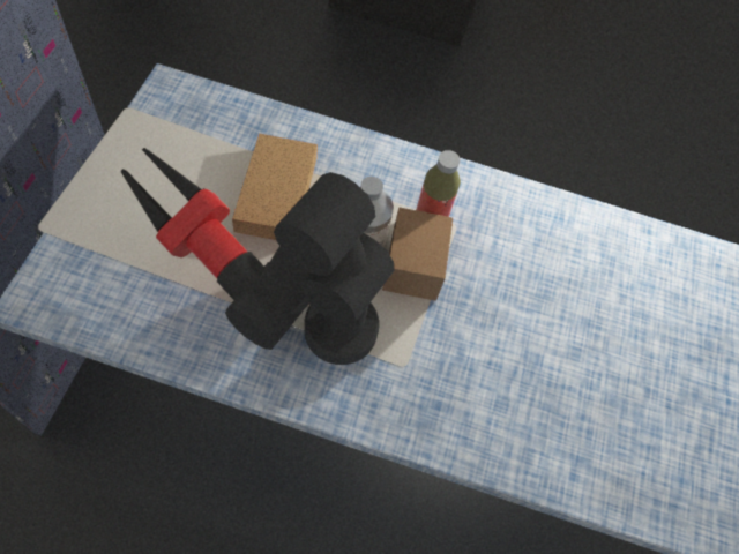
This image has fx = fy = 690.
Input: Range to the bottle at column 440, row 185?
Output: ~96.2 centimetres.
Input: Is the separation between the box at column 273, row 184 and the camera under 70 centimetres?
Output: No.
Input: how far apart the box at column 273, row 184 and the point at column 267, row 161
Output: ~4.4 centimetres.
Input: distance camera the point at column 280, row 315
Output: ~86.6 centimetres.
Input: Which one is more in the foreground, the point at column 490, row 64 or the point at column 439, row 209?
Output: The point at column 439, row 209.
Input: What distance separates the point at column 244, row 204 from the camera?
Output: ~101.4 centimetres.
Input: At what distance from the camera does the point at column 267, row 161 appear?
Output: ~105.6 centimetres.
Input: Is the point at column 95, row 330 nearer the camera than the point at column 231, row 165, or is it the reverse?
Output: The point at column 95, row 330.
